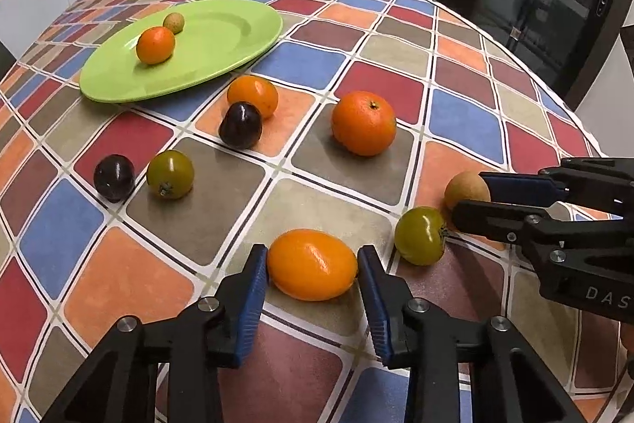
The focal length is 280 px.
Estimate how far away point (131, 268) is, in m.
0.121
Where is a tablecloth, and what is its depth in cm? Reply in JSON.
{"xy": [463, 117], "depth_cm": 20.8}
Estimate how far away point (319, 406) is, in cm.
9.1
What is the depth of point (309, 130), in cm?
18.4
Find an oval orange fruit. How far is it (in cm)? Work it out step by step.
Position in the image: (312, 271)
Opposite edges: (267, 258), (357, 273)
Span in the image = √((357 − 267)² + (273 − 258)²) = 91 px
Physical span ≈ 3.6 cm
Distance = focal length × physical span ÷ span in the image = 280 × 3.6 ÷ 91 = 11.1 cm
